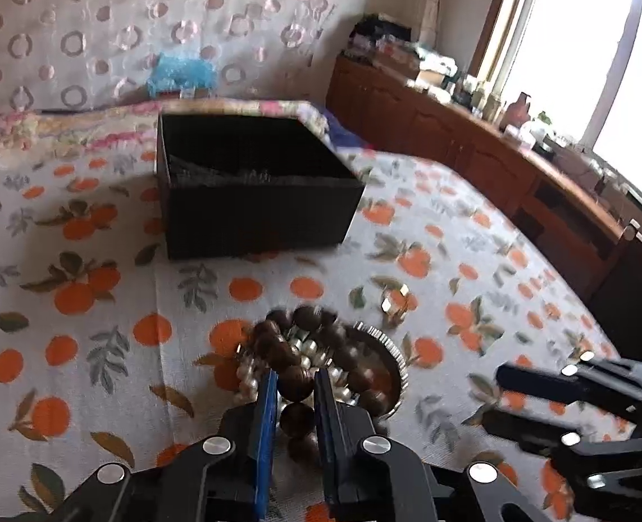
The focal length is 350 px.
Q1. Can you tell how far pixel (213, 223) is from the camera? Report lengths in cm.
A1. 19.7 cm.

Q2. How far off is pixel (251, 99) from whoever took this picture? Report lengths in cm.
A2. 195.1 cm.

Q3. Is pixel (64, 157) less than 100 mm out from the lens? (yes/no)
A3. No.

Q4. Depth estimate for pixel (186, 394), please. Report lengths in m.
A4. 0.144 m.

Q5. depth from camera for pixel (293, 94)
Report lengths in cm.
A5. 205.3 cm.

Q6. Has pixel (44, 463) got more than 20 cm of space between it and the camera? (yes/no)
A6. No.

